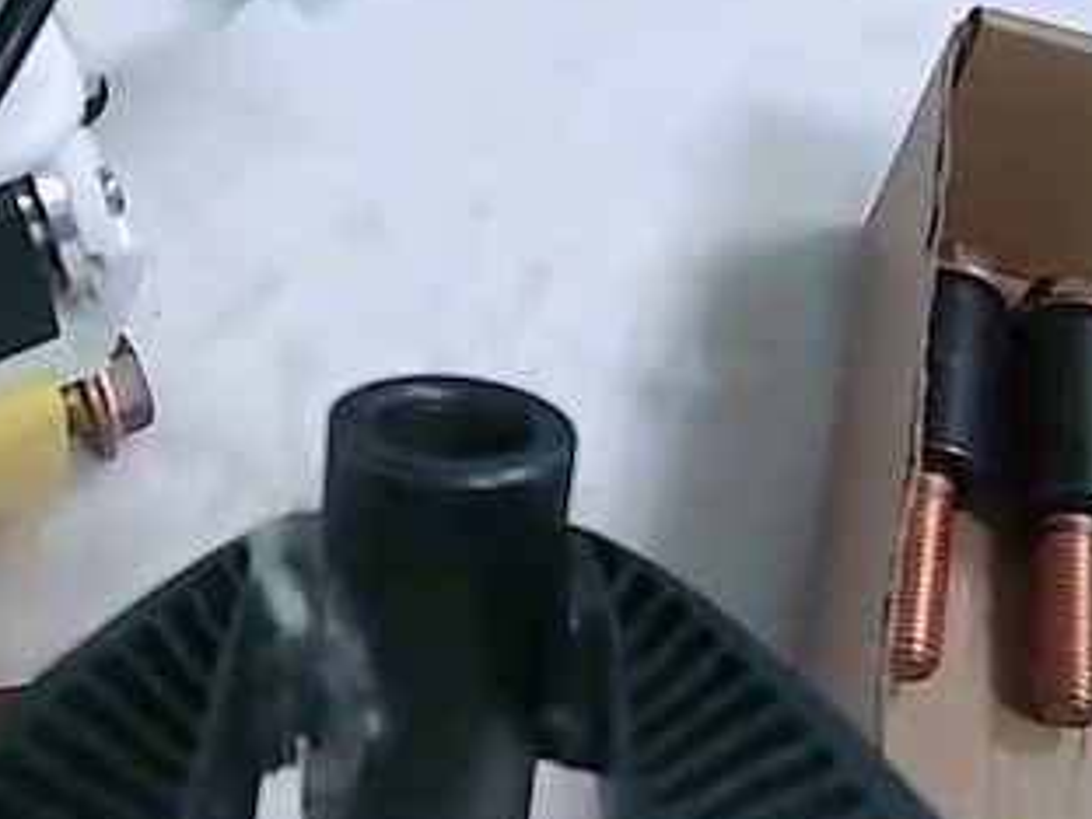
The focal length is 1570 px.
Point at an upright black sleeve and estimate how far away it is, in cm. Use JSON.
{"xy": [442, 631], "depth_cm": 11.9}
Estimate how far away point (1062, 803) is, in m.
0.22
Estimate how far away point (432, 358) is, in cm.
26.0
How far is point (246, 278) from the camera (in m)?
0.27
